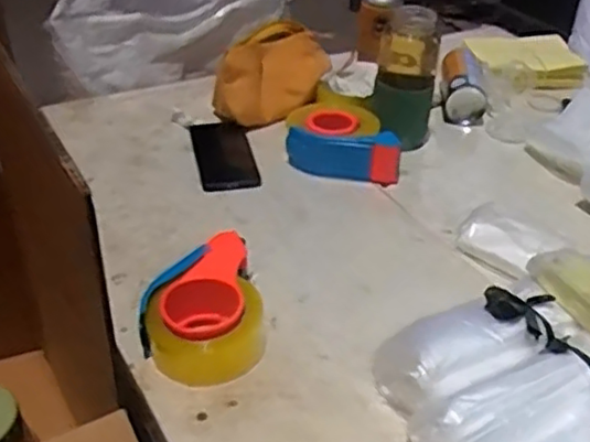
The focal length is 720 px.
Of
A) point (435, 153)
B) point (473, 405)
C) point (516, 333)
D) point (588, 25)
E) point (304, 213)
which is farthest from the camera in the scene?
point (588, 25)

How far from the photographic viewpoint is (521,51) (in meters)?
1.243

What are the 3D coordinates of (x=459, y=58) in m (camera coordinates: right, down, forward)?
(0.278, -0.272, 1.212)

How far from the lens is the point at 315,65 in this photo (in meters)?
1.163

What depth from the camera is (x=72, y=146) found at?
107.1 centimetres

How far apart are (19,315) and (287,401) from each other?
530 mm

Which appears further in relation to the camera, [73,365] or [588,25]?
[588,25]

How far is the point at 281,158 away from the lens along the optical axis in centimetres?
104.0

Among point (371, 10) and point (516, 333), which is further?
point (371, 10)

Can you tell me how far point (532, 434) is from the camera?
585 millimetres

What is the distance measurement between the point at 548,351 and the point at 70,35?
85.6 centimetres

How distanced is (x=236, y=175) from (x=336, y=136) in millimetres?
147

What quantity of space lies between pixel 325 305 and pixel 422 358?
17.3 centimetres

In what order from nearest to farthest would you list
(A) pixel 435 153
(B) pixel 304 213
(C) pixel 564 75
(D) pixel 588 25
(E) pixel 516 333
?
(E) pixel 516 333 < (B) pixel 304 213 < (A) pixel 435 153 < (C) pixel 564 75 < (D) pixel 588 25

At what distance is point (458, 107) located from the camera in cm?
111.7

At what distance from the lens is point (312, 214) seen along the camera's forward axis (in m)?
0.921

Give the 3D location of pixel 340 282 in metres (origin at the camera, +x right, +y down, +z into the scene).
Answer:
(0.051, 0.069, 0.792)

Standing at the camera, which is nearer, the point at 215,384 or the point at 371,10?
the point at 215,384

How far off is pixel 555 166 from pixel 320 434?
0.592 m

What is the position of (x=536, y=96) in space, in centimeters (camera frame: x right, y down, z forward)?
(40.8, -21.0, 120.2)

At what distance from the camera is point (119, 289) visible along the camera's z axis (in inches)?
30.86

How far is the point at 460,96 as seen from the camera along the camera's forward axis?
43.47 inches

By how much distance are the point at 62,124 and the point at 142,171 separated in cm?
19.3
